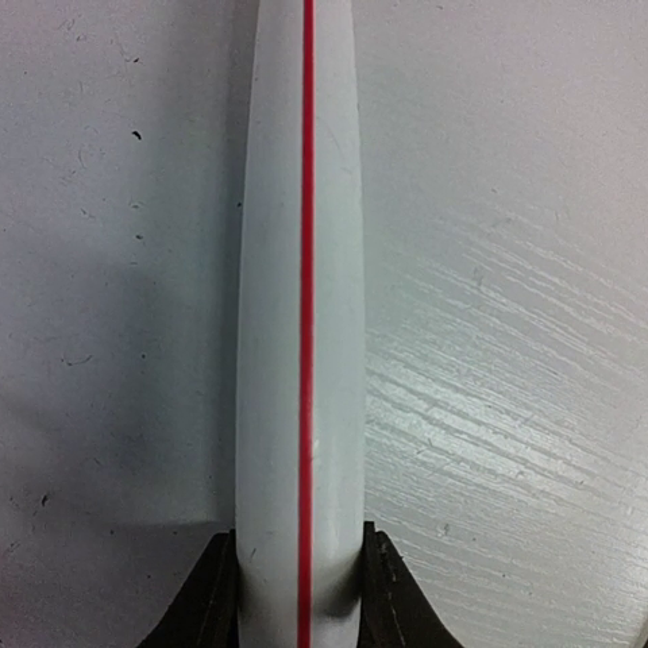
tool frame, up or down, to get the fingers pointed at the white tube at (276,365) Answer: It's up.
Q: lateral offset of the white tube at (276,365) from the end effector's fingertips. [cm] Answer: Looks like 0.5 cm left.
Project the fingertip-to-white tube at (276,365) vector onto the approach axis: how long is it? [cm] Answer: Around 0.6 cm to go.
